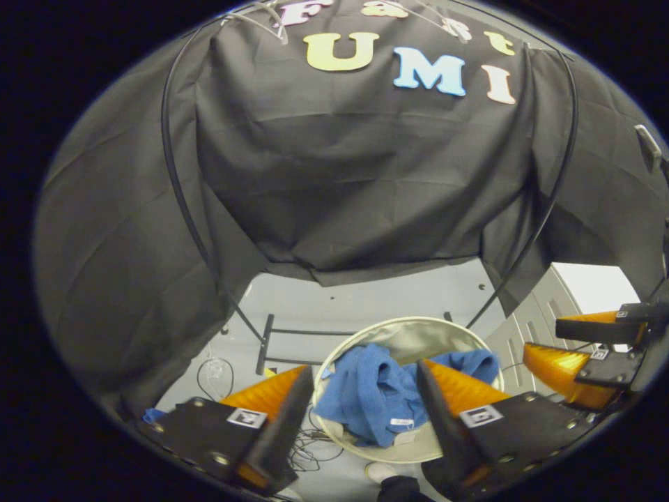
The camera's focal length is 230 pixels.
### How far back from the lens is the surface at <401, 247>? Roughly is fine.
Its depth is about 120 centimeters.

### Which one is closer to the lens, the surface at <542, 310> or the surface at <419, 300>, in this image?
Looks like the surface at <542, 310>.

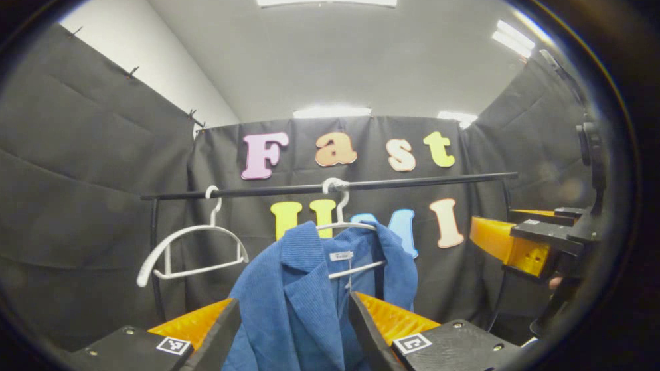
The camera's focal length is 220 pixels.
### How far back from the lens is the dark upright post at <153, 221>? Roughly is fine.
Its depth is about 42 centimeters.

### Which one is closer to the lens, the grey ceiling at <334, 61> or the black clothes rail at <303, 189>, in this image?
Looks like the black clothes rail.

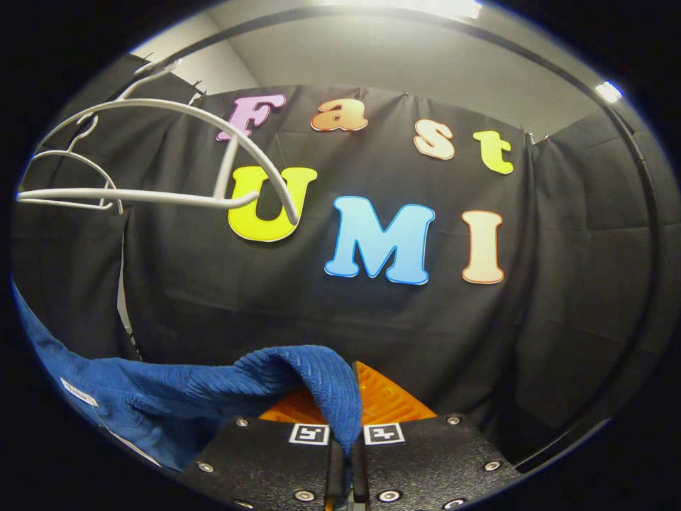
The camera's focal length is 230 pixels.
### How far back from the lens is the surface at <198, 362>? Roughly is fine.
Its depth is about 58 centimeters.

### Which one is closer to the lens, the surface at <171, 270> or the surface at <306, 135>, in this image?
Looks like the surface at <171, 270>.

